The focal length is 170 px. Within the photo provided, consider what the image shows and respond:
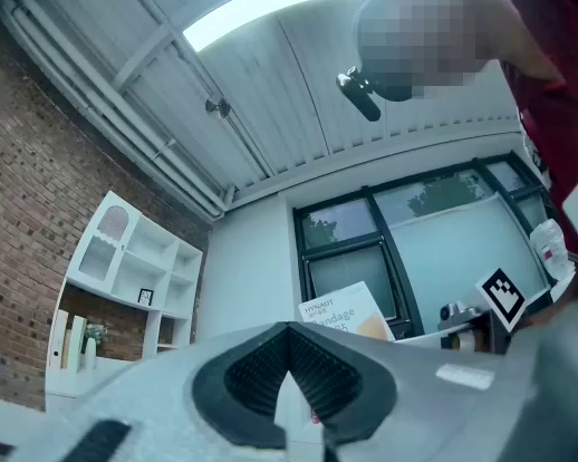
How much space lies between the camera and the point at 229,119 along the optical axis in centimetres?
151.0

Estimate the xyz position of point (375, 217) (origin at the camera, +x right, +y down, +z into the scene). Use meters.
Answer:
(0.906, -0.153, 1.671)

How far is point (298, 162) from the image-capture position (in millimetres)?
2009

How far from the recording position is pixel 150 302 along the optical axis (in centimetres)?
104.6

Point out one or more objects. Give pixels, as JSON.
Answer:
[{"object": "box", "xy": [347, 315]}]

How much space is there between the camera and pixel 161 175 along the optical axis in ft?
4.821

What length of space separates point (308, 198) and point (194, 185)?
135.7cm

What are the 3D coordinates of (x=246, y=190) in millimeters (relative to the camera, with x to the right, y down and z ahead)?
(-573, -554, 2200)

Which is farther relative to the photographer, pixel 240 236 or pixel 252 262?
pixel 240 236

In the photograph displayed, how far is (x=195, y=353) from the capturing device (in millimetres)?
64

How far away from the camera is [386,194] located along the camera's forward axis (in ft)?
6.056

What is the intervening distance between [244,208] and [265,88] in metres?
1.415

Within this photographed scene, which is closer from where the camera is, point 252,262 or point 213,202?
point 252,262

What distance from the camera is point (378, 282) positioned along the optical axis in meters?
1.481

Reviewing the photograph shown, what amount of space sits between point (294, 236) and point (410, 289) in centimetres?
122.5

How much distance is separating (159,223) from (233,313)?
3.934 feet

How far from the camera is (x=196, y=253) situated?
1.559 meters
